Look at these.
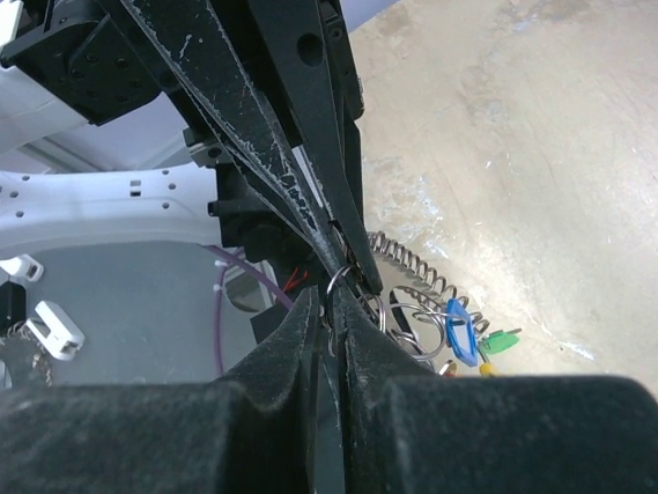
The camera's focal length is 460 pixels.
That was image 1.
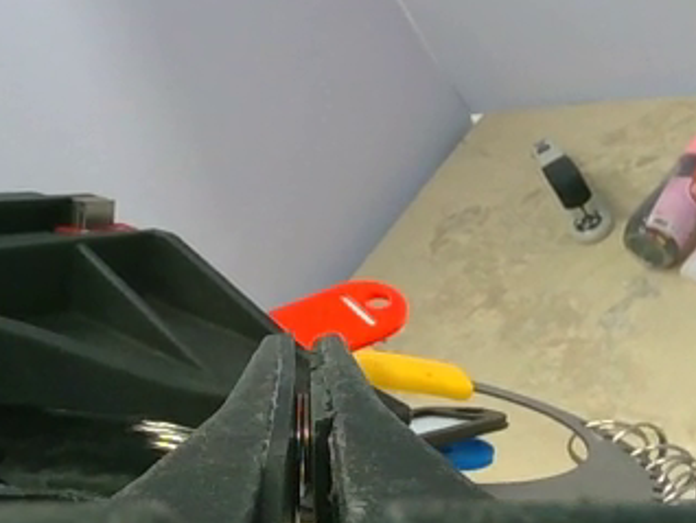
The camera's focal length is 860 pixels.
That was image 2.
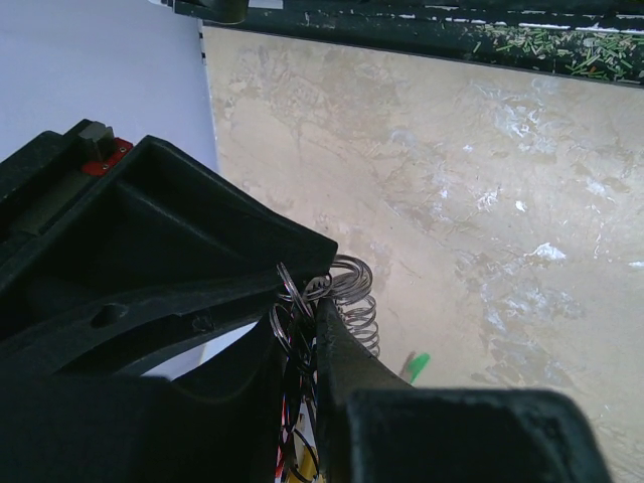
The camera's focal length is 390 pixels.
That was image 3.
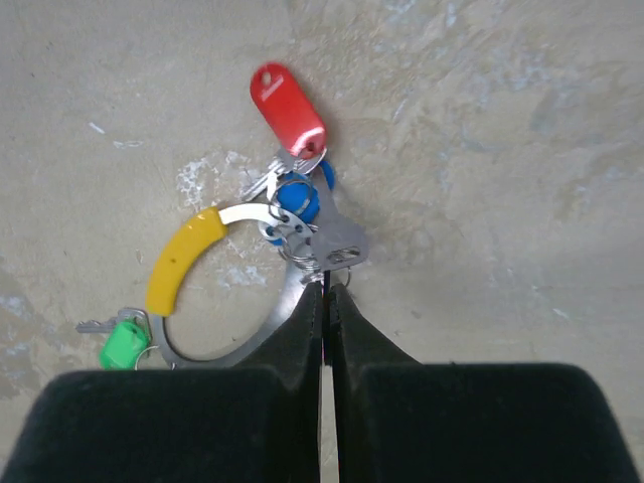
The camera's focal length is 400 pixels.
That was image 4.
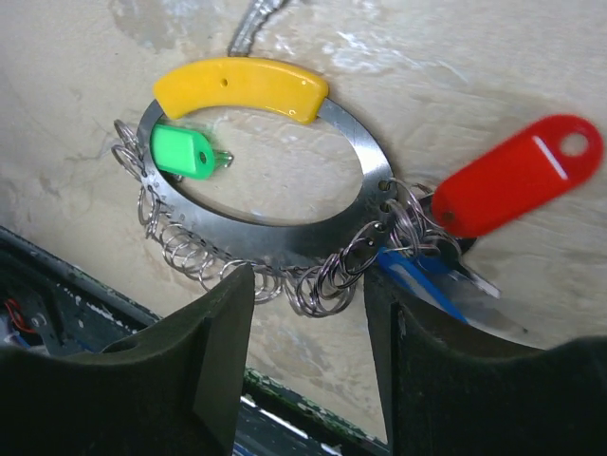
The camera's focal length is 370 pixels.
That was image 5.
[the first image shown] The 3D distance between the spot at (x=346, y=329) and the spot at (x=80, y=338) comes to 24 inches.
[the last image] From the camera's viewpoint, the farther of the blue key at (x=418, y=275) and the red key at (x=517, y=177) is the blue key.
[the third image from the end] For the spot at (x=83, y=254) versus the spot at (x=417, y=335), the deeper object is the spot at (x=417, y=335).
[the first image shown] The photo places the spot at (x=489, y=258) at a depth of 17 inches.
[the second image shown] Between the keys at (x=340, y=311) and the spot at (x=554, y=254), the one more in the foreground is the keys at (x=340, y=311).
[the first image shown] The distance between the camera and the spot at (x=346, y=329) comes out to 4 inches.
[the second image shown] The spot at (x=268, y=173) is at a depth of 37 inches.
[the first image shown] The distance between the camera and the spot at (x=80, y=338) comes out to 24 inches.
